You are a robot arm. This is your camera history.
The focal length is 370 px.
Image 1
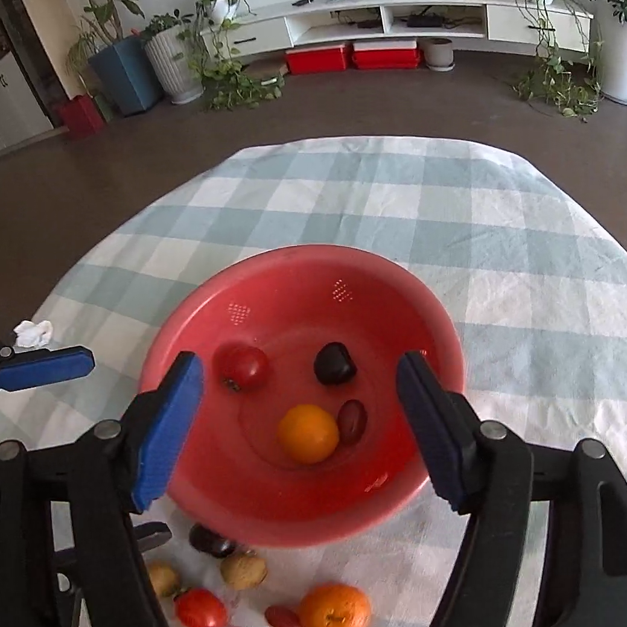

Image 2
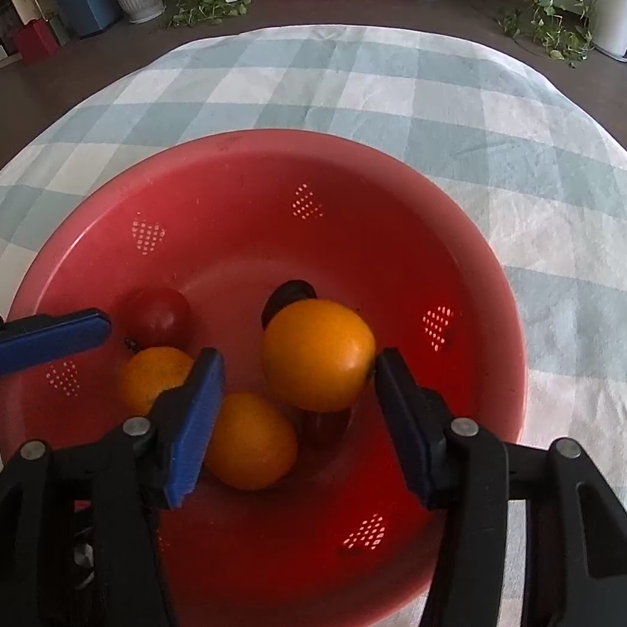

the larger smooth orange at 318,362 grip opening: 3.6 cm.
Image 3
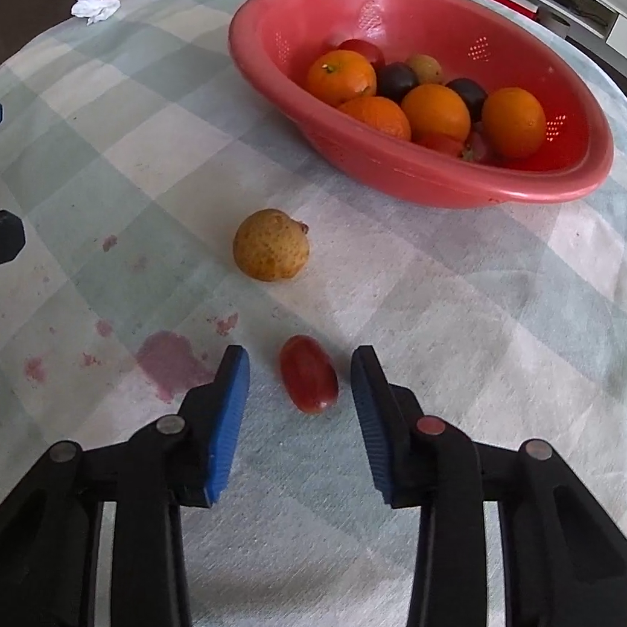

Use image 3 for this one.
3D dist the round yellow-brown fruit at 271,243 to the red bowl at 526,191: 8.7 cm.
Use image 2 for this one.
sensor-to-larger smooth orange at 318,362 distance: 10.6 cm.
